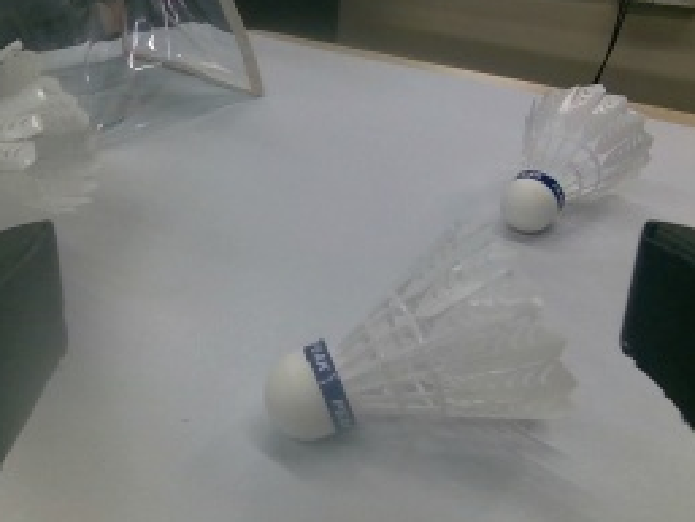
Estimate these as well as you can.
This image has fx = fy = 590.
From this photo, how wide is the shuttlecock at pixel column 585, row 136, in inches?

About 2.7 in.

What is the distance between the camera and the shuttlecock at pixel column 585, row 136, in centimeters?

About 28.1 cm.

